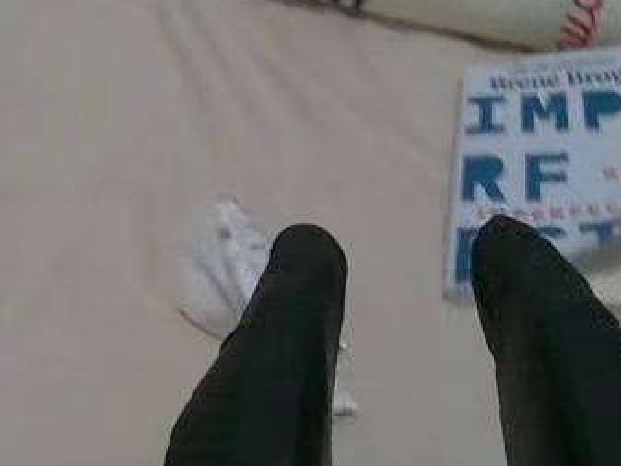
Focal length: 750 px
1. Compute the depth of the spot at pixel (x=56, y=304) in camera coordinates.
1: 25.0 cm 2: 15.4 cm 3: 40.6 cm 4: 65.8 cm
3: 40.6 cm
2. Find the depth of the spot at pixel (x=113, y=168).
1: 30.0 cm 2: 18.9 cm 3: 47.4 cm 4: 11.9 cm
3: 47.4 cm
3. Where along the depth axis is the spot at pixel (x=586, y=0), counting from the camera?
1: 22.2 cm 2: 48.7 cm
2: 48.7 cm
